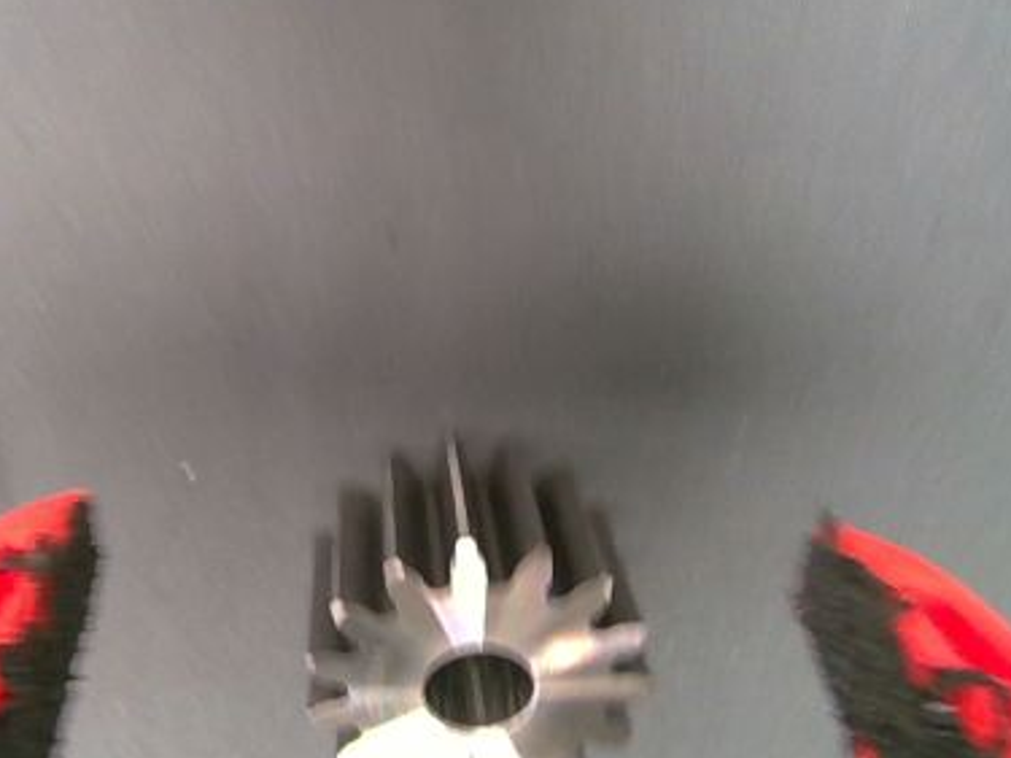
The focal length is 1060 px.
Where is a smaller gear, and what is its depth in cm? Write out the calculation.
Pixel: (478, 637)
Endpoints: (314, 627), (642, 627)
Size in the image = 642 − 314 = 328 px
True size ≈ 4.7 cm
Depth = focal length × true size ÷ size in the image = 1060 × 4.7 ÷ 328 = 15.2 cm
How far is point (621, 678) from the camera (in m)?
0.153
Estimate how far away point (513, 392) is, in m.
0.168
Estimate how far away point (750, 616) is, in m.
0.187
